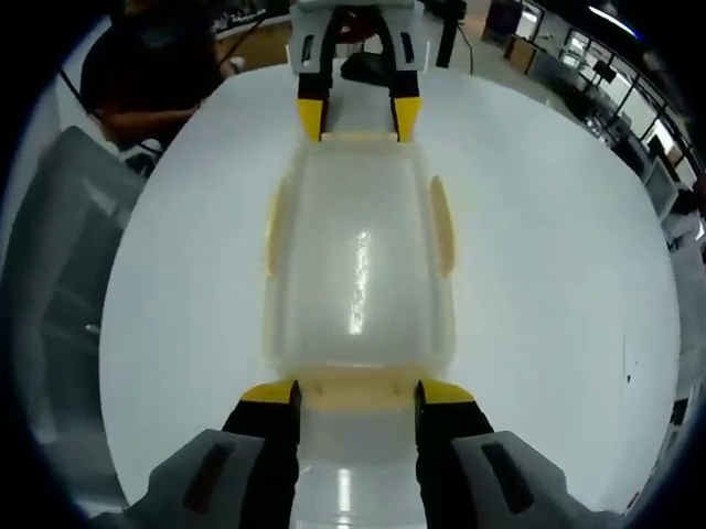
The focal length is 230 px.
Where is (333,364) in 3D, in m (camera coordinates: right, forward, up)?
(-0.012, 0.117, -0.050)

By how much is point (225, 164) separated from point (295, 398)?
20.7 centimetres

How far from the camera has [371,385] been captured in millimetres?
113

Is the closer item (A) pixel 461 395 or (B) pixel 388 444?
(A) pixel 461 395

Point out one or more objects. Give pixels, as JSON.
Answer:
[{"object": "grey chair", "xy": [55, 276]}, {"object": "clear plastic container", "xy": [359, 265]}]

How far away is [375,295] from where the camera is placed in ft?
0.437

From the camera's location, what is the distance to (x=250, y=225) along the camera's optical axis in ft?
0.515

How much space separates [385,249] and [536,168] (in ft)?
0.712

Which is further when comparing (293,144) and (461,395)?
(293,144)

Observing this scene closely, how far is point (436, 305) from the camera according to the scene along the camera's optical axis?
0.136m

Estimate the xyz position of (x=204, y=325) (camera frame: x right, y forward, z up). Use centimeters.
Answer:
(-10.3, 13.2, -3.7)

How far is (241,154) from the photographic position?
0.185 meters

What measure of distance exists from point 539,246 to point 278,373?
0.218 m

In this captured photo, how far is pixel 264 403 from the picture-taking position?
78mm

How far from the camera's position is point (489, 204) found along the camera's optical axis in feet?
0.539

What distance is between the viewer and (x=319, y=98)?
5.65 inches

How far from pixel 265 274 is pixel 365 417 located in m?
0.106

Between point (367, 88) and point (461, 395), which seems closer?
point (461, 395)
